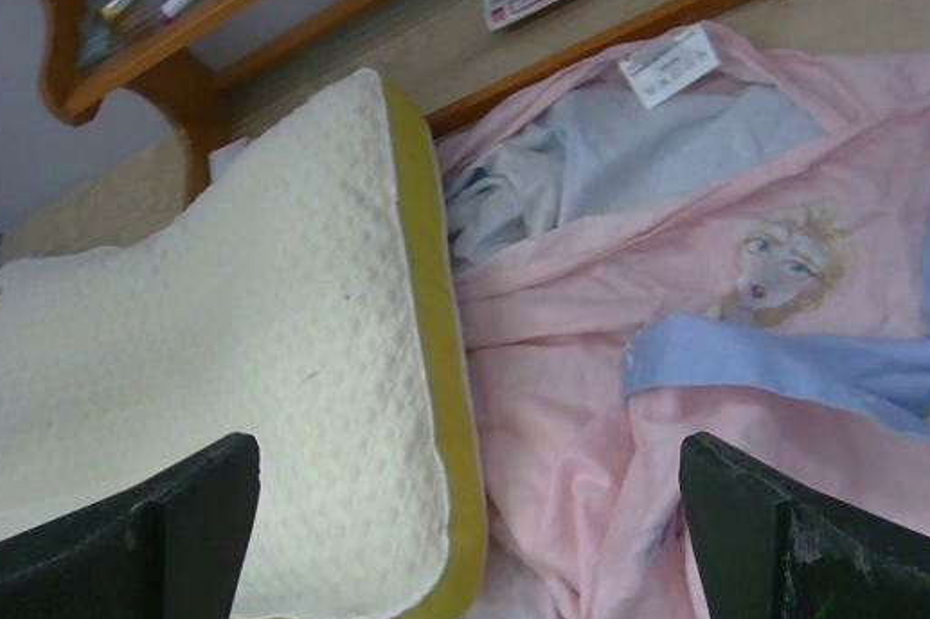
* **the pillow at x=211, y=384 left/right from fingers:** Left by 17.0 centimetres.
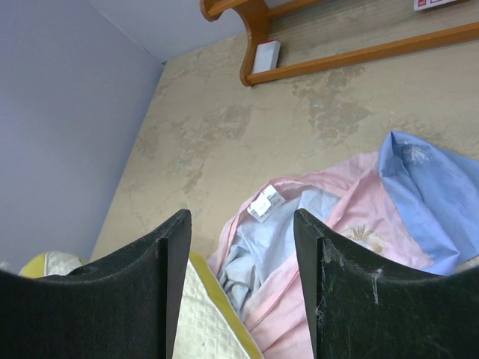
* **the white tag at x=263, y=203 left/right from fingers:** Right by 2.9 centimetres.
